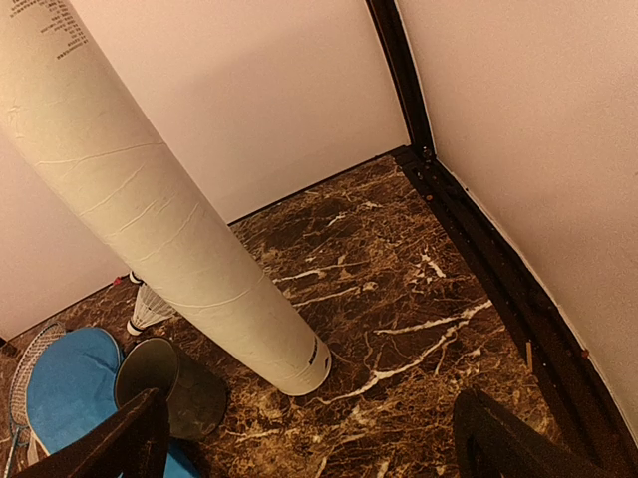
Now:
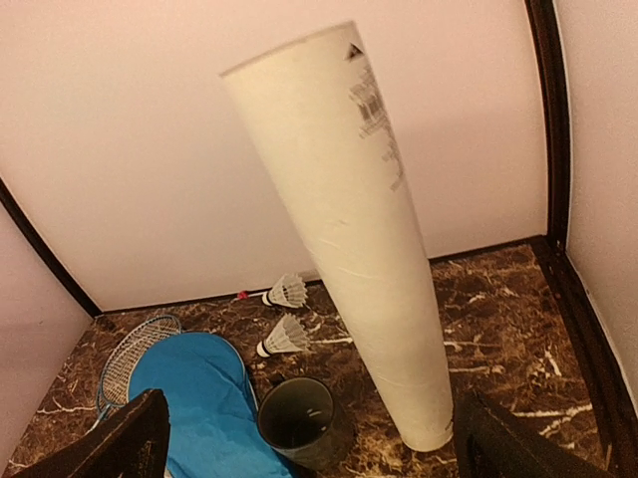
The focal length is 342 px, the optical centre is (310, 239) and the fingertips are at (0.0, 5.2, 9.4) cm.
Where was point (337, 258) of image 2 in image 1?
[33, 151]
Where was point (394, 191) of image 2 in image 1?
[60, 58]
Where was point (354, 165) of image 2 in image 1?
[9, 45]
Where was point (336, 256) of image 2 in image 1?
[32, 149]
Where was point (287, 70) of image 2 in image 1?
out of view
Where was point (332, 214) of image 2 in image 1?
[7, 102]
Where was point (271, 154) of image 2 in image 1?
out of view
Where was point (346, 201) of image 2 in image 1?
[11, 82]
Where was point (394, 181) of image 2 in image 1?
[63, 51]
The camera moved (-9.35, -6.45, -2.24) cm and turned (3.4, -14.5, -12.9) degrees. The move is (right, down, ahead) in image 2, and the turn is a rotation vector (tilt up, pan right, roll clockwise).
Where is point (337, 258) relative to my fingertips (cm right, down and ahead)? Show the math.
In image 1: (33, 151)
Lens distortion: too large to triangulate
Estimated depth ≈ 16.5 cm
Right of the camera = (x − centre x) × depth ÷ focal length = (337 − 310) × 16.5 ÷ 342 = 1.3 cm
Down from the camera = (y − centre y) × depth ÷ focal length = (258 − 239) × 16.5 ÷ 342 = 0.9 cm
From the fingertips = (right, down, depth) − fingertips = (1.3, 0.9, 16.5) − (0.0, 5.2, 9.4) = (1.3, -4.3, 7.1) cm
Would the fingertips close on that exact spot? no
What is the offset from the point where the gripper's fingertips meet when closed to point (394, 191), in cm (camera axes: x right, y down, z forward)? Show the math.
In image 1: (60, 58)
Lens distortion: too large to triangulate
Estimated depth ≈ 15.1 cm
Right of the camera = (x − centre x) × depth ÷ focal length = (394 − 310) × 15.1 ÷ 342 = 3.7 cm
Down from the camera = (y − centre y) × depth ÷ focal length = (191 − 239) × 15.1 ÷ 342 = -2.1 cm
From the fingertips = (right, down, depth) − fingertips = (3.7, -2.1, 15.1) − (0.0, 5.2, 9.4) = (3.7, -7.3, 5.7) cm
Would the fingertips close on that exact spot? no
